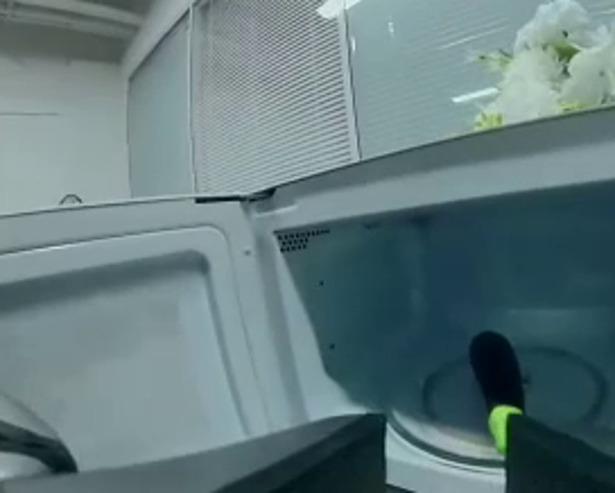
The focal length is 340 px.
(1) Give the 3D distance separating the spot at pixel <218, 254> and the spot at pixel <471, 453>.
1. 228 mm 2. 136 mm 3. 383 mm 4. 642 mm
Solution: 1. 228 mm
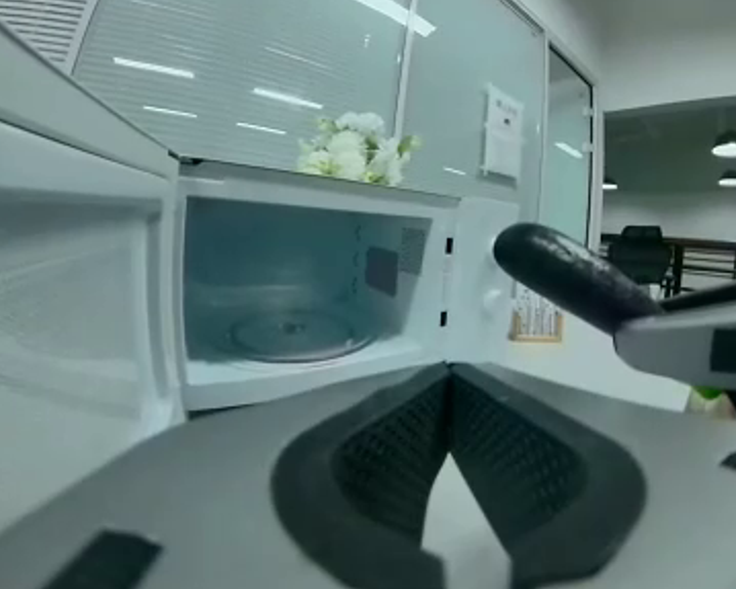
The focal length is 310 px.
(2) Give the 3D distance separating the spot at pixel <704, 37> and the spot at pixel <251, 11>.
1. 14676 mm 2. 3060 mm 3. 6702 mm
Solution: 2. 3060 mm
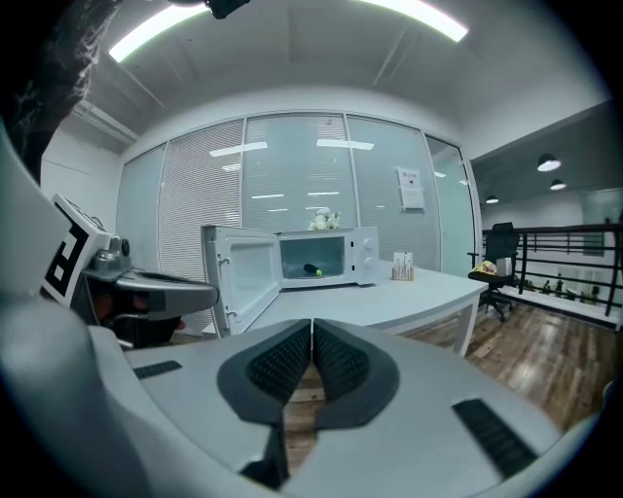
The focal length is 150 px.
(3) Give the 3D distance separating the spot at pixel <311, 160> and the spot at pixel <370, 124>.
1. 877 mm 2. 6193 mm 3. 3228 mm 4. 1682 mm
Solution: 1. 877 mm
